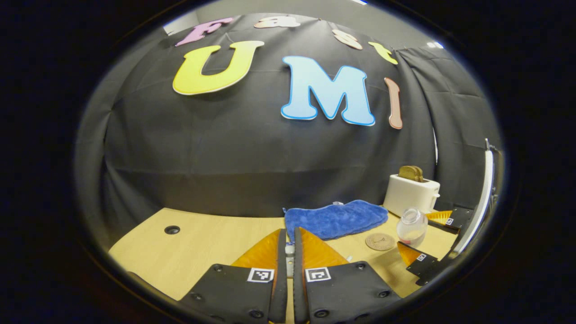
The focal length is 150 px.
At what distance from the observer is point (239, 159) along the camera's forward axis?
42.6cm

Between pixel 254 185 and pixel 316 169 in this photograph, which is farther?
pixel 316 169

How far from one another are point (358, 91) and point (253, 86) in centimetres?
40.7

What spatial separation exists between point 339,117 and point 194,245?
65.6cm

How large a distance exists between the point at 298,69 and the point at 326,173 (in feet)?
1.485

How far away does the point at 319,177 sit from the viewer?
49.2 centimetres

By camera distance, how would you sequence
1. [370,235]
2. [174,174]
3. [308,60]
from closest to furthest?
[370,235] → [174,174] → [308,60]

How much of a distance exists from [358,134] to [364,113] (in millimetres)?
99

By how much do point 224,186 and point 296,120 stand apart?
0.338 meters

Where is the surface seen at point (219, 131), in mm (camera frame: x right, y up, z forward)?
(-213, 124, 401)

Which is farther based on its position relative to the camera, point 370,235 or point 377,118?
point 377,118

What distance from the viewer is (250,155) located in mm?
432

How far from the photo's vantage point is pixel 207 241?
307mm

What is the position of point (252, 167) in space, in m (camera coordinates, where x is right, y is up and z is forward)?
(-0.111, -0.002, 0.439)

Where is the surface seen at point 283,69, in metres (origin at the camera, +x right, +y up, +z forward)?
(-0.017, 0.397, 0.412)

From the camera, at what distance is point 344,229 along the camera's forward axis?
0.374m

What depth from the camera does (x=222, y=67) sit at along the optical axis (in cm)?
35.5

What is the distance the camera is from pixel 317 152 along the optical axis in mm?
476

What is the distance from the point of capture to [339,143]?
1.597ft

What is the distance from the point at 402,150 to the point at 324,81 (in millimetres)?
541

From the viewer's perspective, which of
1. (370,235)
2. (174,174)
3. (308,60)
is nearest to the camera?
(370,235)

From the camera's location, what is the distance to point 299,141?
459mm
